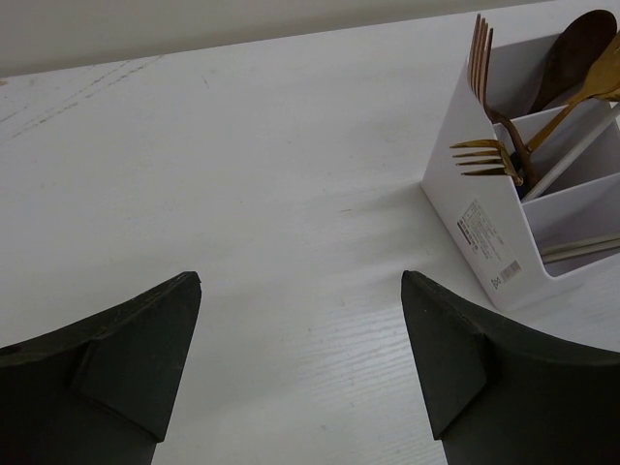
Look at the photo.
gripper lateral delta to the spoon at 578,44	Right by 187 millimetres
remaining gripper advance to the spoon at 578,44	181 millimetres
